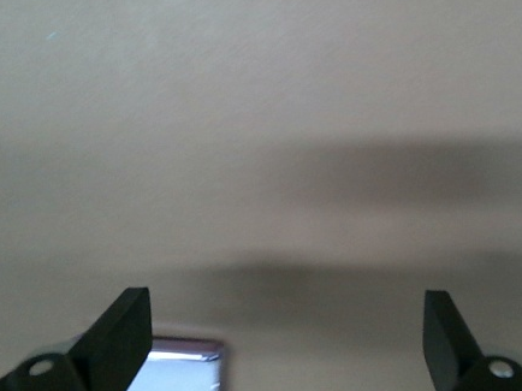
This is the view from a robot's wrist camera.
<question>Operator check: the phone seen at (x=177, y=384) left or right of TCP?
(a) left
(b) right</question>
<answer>(a)</answer>
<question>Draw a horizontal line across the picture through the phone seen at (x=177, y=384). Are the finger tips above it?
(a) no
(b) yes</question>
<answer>(b)</answer>
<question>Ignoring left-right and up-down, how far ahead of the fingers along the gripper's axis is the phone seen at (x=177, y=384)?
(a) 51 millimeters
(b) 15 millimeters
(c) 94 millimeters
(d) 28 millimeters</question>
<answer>(a)</answer>
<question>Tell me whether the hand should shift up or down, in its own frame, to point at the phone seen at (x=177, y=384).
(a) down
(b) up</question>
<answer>(a)</answer>
